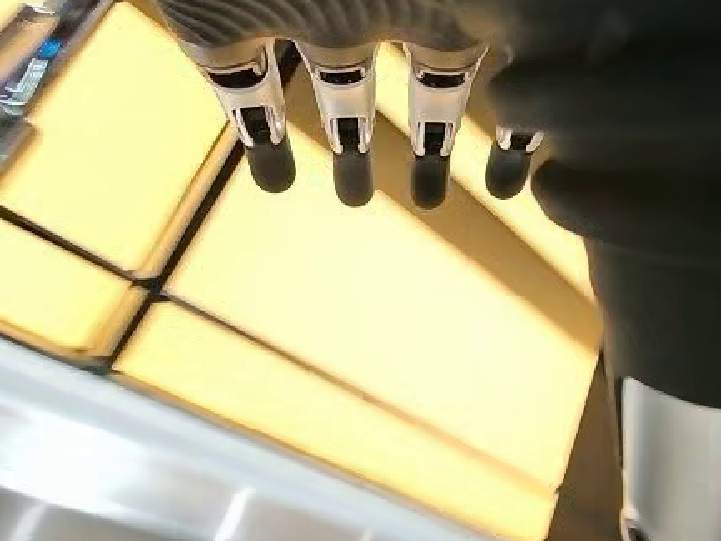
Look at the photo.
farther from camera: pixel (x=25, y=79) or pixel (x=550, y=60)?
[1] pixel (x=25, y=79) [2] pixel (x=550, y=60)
1
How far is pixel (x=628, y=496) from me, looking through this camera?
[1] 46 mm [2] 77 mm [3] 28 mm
2
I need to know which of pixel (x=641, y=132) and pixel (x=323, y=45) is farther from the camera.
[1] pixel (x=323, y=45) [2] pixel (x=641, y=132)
1
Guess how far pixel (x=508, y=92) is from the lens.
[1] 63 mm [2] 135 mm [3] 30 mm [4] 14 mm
1
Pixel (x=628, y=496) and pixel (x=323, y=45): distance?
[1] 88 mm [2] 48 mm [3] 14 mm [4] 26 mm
1
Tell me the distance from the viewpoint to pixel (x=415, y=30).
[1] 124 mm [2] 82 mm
2
